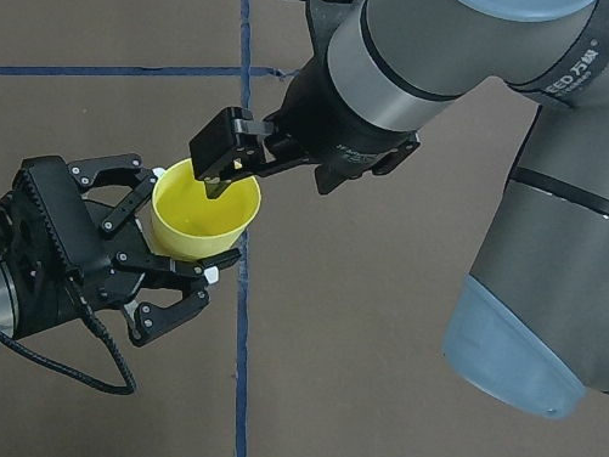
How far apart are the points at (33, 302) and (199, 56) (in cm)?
43.1
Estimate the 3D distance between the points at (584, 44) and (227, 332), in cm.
49.4
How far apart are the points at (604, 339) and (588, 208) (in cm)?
6.5
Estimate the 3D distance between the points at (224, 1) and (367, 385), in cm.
43.3
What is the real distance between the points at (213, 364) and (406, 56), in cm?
45.3
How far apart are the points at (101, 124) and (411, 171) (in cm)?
32.0
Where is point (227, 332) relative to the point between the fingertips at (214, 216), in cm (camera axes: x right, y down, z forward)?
0.5, 11.5, 13.3
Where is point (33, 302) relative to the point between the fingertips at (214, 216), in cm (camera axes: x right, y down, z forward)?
-10.5, 4.6, -13.7
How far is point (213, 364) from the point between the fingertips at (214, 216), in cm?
19.0
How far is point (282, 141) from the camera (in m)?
0.533
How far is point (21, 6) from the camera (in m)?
0.927
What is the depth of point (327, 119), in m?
0.489
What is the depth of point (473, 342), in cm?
42.5
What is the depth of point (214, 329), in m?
0.798
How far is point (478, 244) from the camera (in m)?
0.832
